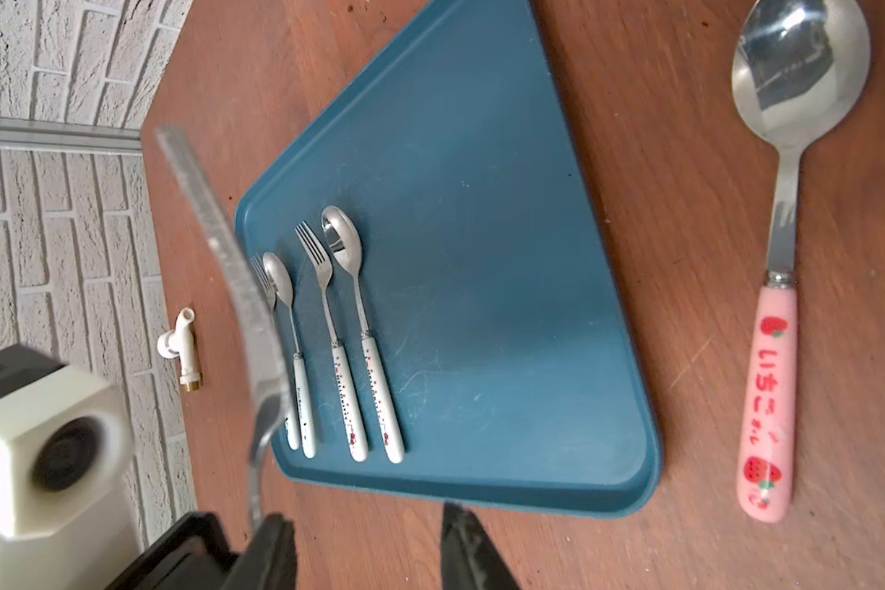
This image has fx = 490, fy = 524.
Input: Estimate the distance between the fingertips and the fork at column 349, row 413.
(1) 28.5 cm (2) 15.2 cm
Output: 1
Input: Estimate the distance between the fingertips and the blue tray at column 435, row 151.
(1) 70.2 cm (2) 23.5 cm (3) 48.7 cm (4) 33.8 cm
Output: 2
